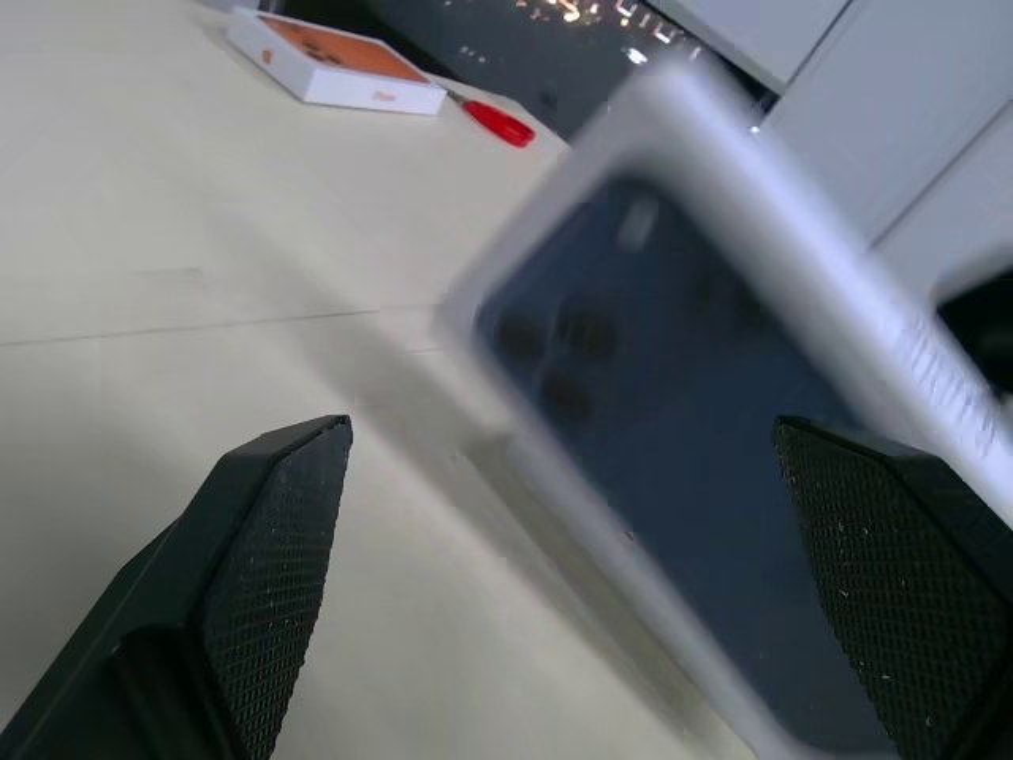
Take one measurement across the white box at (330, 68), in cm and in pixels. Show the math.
Real size ≈ 19.5 cm
Edge pixels: (234, 45), (443, 95)
Size in pixels = √((443 - 234)² + (95 - 45)²) = 215 px
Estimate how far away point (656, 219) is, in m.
0.159
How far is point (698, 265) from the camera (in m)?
0.156
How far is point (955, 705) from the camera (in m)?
0.063
